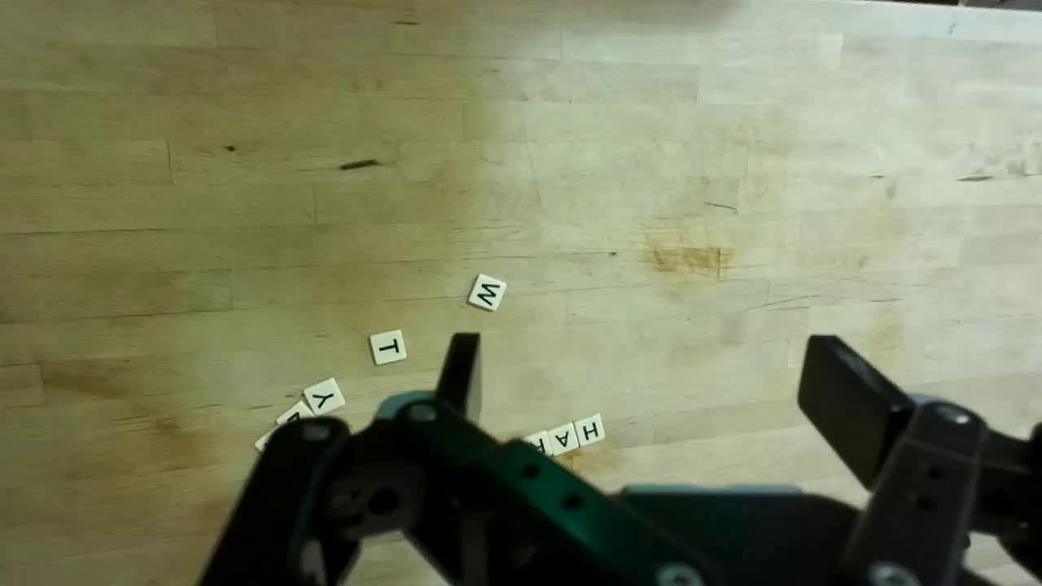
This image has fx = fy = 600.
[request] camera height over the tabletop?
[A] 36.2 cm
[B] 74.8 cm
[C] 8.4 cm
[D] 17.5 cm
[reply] A
